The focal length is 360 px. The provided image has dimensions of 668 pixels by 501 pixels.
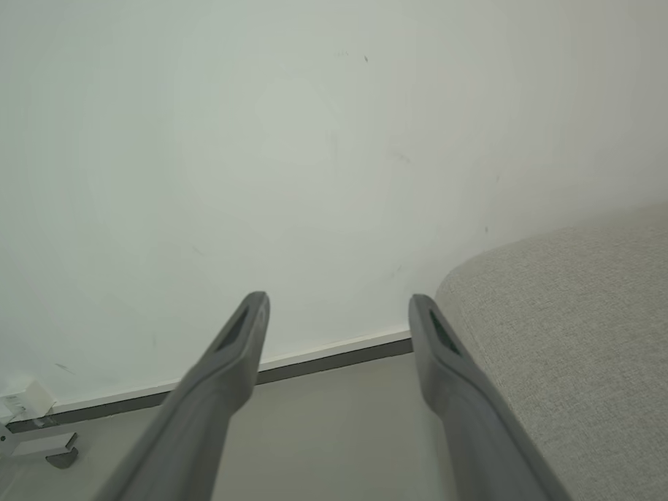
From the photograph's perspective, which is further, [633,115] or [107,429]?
[107,429]

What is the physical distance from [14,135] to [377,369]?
846 mm

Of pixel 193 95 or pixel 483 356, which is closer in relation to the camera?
pixel 483 356

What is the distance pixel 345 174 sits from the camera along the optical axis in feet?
2.152

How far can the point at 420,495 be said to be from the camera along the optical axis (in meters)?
0.523

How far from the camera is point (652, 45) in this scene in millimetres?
548

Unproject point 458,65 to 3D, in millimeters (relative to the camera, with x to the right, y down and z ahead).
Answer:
(197, -293, 578)

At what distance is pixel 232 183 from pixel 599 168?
0.669m

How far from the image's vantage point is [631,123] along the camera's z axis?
23.59 inches

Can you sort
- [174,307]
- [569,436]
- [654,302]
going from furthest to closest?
[174,307] > [654,302] > [569,436]

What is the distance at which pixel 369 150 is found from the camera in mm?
638

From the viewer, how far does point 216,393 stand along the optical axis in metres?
0.075

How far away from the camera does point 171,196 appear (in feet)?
2.249

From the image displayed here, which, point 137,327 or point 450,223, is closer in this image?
point 450,223

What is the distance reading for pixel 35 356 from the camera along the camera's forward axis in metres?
0.860

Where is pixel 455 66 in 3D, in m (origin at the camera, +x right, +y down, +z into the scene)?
(0.192, -0.291, 0.579)

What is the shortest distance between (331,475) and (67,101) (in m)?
0.797

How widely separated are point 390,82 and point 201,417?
2.028ft

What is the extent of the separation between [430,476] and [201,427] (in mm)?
613

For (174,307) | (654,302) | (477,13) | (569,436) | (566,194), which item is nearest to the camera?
(569,436)

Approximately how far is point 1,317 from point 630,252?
119.1 cm

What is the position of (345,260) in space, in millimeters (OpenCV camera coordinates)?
(21, 21, 725)

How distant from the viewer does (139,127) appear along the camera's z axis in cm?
63.8
